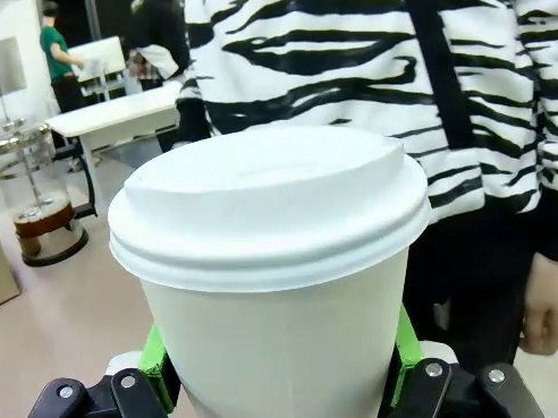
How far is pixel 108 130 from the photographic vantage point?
4.770 feet

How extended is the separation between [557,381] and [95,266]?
137.9 cm

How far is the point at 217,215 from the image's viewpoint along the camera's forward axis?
0.248 ft

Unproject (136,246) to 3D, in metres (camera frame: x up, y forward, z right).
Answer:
(-0.008, 0.081, -0.029)

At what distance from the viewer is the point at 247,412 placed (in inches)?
4.07

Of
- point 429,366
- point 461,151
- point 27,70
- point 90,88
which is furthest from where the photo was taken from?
point 27,70

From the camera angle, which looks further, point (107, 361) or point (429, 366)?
point (107, 361)

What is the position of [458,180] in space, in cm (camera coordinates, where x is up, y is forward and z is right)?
(2.1, 29.0, 13.5)

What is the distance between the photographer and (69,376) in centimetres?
29.0

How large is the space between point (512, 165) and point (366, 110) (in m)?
0.12

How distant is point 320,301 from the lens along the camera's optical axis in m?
0.08

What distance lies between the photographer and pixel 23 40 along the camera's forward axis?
4.87m

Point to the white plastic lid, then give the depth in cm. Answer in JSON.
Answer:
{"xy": [268, 204], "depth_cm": 7.4}

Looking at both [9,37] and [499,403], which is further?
[9,37]

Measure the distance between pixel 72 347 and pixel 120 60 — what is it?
15.820 ft

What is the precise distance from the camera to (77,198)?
0.67 meters

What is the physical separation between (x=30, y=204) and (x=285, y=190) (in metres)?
0.48

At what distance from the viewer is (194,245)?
0.08 m
